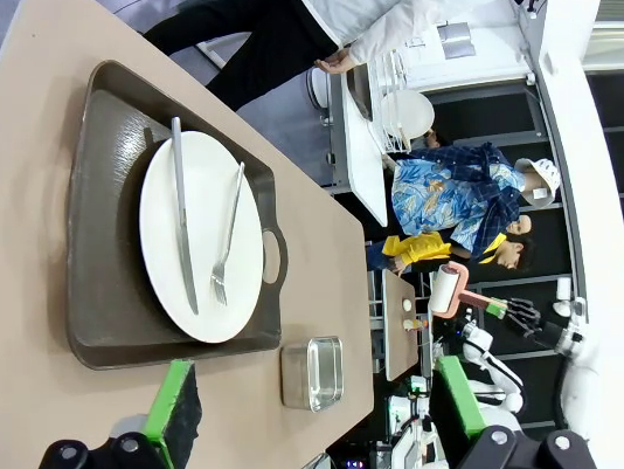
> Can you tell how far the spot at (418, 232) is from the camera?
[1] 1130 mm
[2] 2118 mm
[2] 2118 mm
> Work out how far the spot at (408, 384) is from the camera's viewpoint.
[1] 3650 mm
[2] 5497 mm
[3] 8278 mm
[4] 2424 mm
[4] 2424 mm
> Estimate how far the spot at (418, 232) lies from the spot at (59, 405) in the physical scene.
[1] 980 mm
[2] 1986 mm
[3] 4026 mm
[2] 1986 mm
